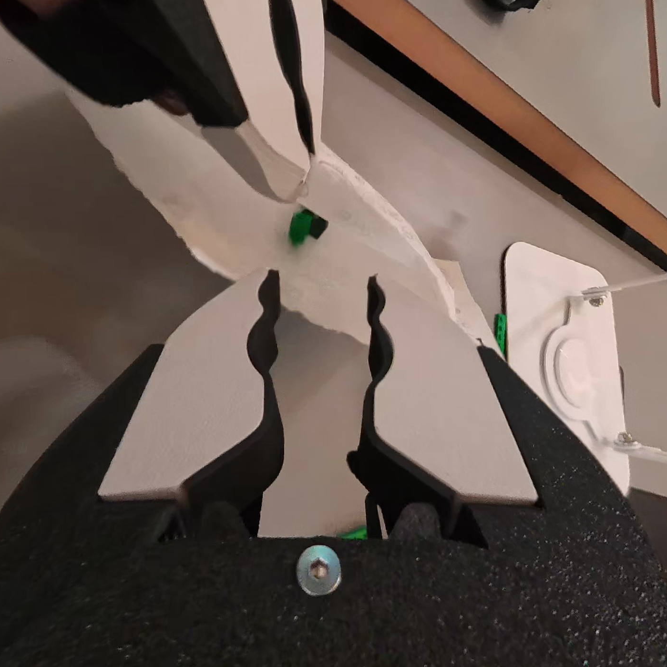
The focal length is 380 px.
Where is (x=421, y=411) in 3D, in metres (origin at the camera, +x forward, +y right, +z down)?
(0.078, 0.017, 0.015)

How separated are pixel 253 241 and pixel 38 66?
6.22 inches

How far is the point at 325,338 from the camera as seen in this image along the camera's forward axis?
0.247 meters

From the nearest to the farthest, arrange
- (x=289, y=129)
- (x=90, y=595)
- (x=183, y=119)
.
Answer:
(x=90, y=595)
(x=289, y=129)
(x=183, y=119)

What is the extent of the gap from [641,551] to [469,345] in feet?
0.156

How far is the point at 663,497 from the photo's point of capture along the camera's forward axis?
1.377 feet

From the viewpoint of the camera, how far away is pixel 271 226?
0.150 meters

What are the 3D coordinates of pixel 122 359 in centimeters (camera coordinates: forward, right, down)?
(19.0, -10.5, 1.2)

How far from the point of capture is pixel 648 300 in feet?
1.525

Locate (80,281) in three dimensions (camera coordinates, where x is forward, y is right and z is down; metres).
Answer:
(0.184, -0.124, -0.026)

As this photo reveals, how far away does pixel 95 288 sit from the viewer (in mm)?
187

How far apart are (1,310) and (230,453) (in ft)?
0.547

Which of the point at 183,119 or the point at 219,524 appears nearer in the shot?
the point at 219,524

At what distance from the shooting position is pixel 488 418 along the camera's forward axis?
3.04 inches

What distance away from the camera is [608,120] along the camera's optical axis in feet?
1.233

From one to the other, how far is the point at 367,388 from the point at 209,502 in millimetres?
36

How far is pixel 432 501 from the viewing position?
0.065 meters

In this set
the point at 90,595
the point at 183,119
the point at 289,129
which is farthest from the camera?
the point at 183,119

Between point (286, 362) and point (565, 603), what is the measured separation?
19.1cm

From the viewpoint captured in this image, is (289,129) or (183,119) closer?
(289,129)

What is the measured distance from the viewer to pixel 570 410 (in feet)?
1.147

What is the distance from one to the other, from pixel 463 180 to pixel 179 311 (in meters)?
0.263
